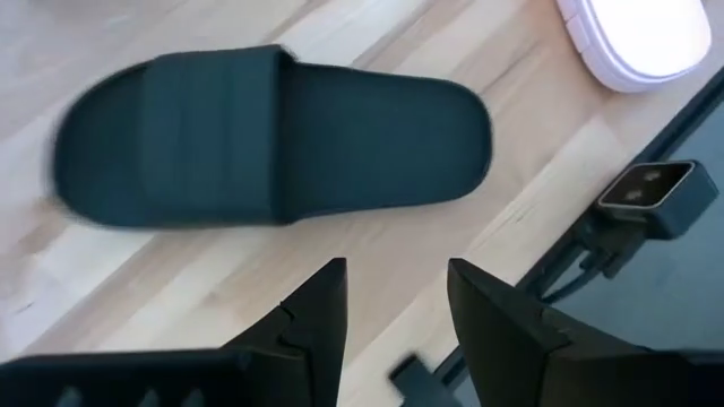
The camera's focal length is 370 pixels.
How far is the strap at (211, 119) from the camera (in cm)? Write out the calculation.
Real size: about 8.3 cm
Edge pixels: (203, 220), (217, 51)
Size in pixels = sqrt((217 - 203)^2 + (220 - 51)^2) = 170 px
Depth = focal length * real size / size in pixels = 370 * 8.3 / 170 = 18.1 cm
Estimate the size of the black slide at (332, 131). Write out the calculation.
Real size: about 23.4 cm
Edge pixels: (55, 142), (489, 126)
Size in pixels = sqrt((489 - 55)^2 + (142 - 126)^2) = 434 px
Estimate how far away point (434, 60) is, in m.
0.248
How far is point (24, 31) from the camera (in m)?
0.205
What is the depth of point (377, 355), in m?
0.234
